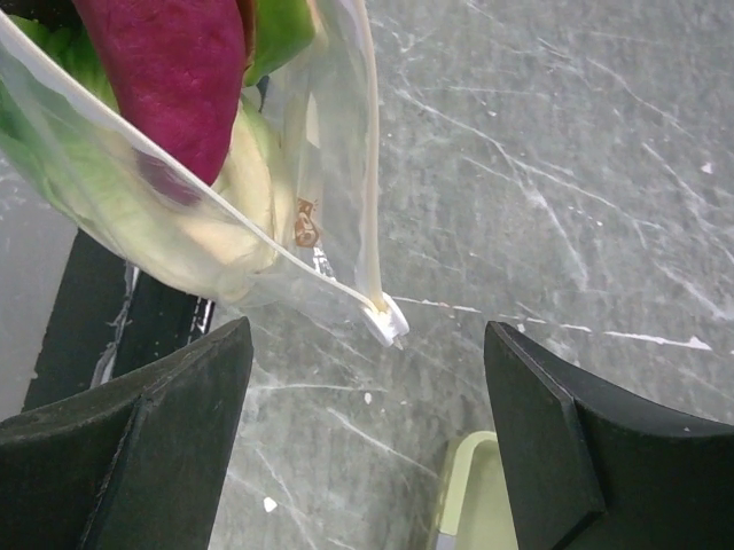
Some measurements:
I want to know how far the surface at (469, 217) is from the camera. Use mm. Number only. 442
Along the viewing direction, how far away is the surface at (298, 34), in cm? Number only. 18.3
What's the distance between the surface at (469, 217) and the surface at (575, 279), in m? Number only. 0.109
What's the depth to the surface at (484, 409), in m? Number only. 0.402
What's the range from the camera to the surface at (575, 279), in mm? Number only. 436
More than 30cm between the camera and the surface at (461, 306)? yes
